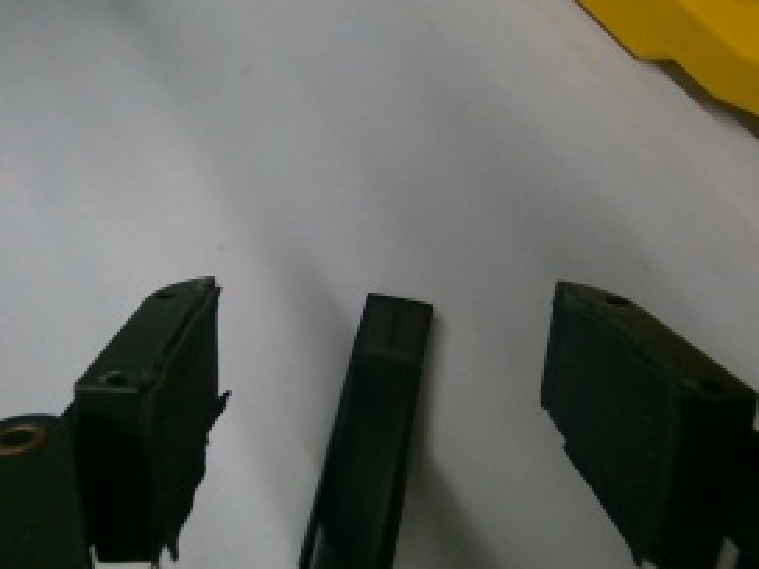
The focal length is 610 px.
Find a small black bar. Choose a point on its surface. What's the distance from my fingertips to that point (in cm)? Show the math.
Where the fingertips would meet: at (370, 311), depth ≈ 11.2 cm
Small black bar: at (350, 542), depth ≈ 12.1 cm
Forward = object depth - fingertip depth = 12.1 - 11.2 = 0.9 cm
Right of the fingertips ≈ -0.3 cm
Down from the fingertips ≈ 4.7 cm
Distance = sqrt(forward^2 + right^2 + down^2) = sqrt(0.9^2 + (-0.3)^2 + 4.7^2) = 4.8 cm
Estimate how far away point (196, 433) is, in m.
0.09
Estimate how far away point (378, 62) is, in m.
0.18
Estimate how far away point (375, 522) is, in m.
0.12
